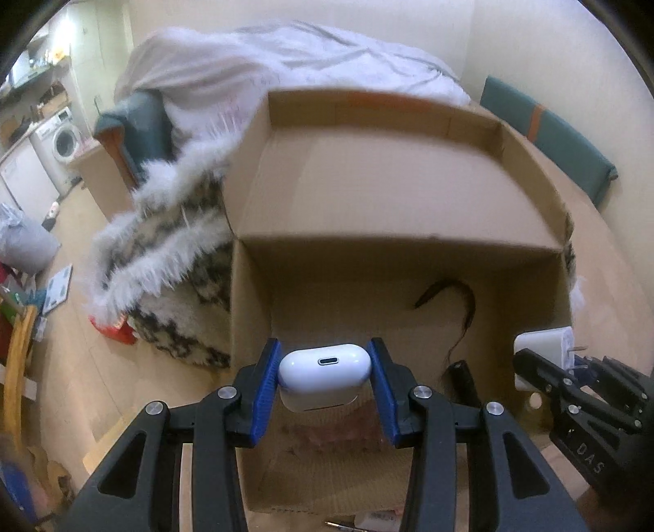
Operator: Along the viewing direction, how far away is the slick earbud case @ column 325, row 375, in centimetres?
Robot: 9.6 centimetres
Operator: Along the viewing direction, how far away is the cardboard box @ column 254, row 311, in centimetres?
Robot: 17.5 centimetres
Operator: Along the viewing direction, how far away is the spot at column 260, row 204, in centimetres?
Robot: 16.3 centimetres
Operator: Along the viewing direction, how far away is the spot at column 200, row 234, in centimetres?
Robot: 19.7 centimetres
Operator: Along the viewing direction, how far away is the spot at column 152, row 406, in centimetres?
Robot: 6.0 centimetres
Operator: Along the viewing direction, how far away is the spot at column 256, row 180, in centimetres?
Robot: 18.0 centimetres
